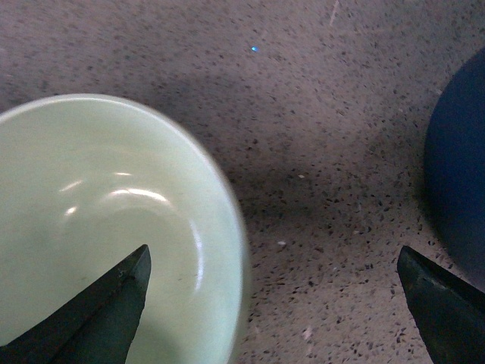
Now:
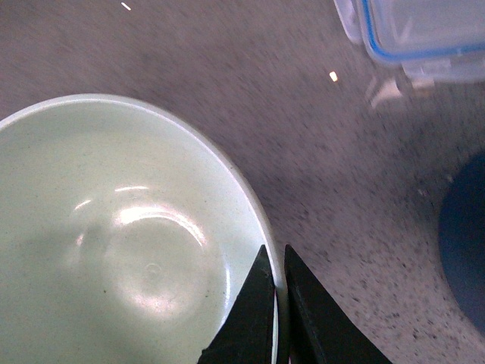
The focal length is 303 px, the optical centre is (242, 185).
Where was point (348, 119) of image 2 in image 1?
[291, 29]
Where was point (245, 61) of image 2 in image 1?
out of view
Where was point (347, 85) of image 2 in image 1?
out of view
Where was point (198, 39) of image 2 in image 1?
out of view
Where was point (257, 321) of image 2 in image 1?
on the gripper
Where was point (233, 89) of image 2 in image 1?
out of view
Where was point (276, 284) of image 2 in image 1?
on the gripper
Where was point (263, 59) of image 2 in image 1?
out of view
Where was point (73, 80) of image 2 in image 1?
out of view
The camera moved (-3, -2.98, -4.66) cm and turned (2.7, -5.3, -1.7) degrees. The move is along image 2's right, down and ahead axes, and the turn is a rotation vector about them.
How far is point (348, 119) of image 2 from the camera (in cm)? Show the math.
Same point in image 1: (291, 29)
Lens distortion: small
With the camera's turn undone = (291, 29) rotated by (-2.7, 5.3, 1.7) degrees = (323, 46)
Shift in y = 46 - 119 = -73 px
Pixels from centre = 46 - 185 = -139 px
Depth = (focal length · move down - pixels from centre · move ahead) / shift = (303 · (-2.98) - (-139) · (-4.66)) / (-73) = (-902.94 - 647.74) / (-73) = -1550.68 / (-73) = 21.2 cm
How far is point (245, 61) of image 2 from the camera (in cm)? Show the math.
Same point in image 1: out of view, so can't triangulate
Depth ≈ 23.4 cm
